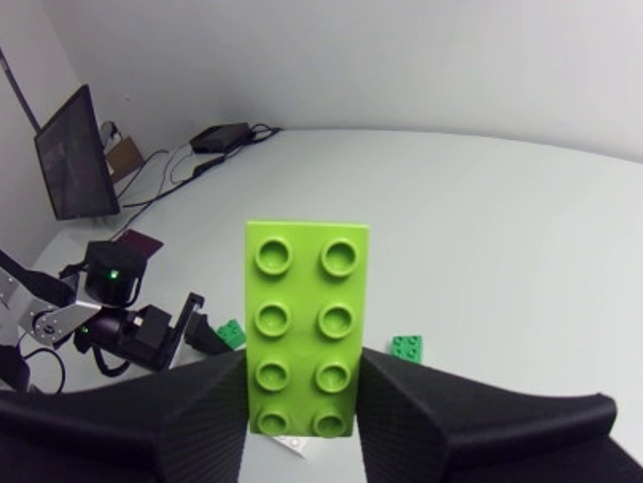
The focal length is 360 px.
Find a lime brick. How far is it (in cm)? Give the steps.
Position in the image: (307, 330)
Opposite edges: (245, 329), (362, 329)
Size in the image = 362 - 245 = 117 px
True size ≈ 3.2 cm
Distance from the camera = focal length * true size / size in the image = 360 * 3.2 / 117 = 9.8 cm
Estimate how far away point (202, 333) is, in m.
0.407
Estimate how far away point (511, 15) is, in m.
0.453
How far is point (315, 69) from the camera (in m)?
0.843
